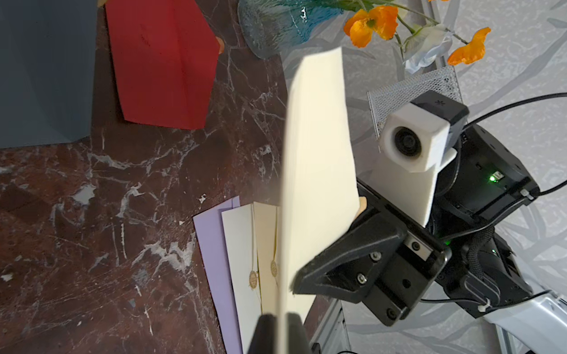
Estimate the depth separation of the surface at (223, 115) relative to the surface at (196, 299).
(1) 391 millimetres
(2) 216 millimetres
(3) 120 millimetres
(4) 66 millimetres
3
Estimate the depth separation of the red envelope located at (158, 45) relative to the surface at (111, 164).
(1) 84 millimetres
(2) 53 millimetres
1
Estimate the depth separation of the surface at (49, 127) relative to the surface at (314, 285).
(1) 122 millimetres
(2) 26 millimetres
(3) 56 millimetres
3
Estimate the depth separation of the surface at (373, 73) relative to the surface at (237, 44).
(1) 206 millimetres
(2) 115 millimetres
1
